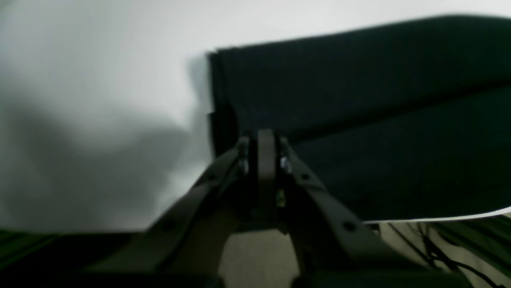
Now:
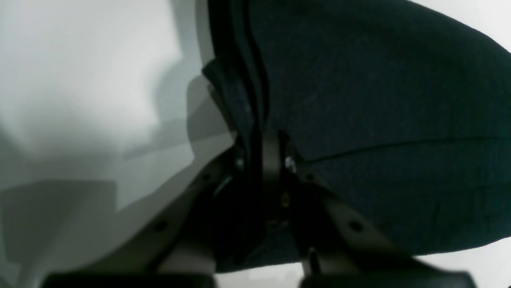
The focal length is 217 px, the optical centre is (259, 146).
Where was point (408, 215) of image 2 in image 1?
[415, 109]
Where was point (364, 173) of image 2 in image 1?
[369, 80]
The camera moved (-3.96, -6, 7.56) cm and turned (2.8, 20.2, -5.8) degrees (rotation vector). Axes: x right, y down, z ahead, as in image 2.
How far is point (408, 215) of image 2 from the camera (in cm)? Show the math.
Same point in image 1: (415, 109)
Lens distortion: small
Corrected for the turn = (415, 109) rotated by (-2.8, -20.2, 5.8) degrees = (321, 135)
Parallax in x = 321 − 408 = -87 px
Pixels from centre = 321 − 259 = 62 px
Depth = (focal length × move right − pixels from centre × move ahead) / parallax = (217 × (-3.96) − 62 × 7.56) / (-87) = (-859.32 − 468.72) / (-87) = -1328.04 / (-87) = 15.3 cm
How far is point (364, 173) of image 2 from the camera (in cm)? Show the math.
Same point in image 1: (369, 80)
Lens distortion: small
Corrected for the turn = (369, 80) rotated by (-2.8, -20.2, 5.8) degrees = (288, 104)
Parallax in x = 288 − 364 = -76 px
Pixels from centre = 288 − 259 = 29 px
Depth = (focal length × move right − pixels from centre × move ahead) / parallax = (217 × (-3.96) − 29 × 7.56) / (-76) = (-859.32 − 219.24) / (-76) = -1078.56 / (-76) = 14.2 cm
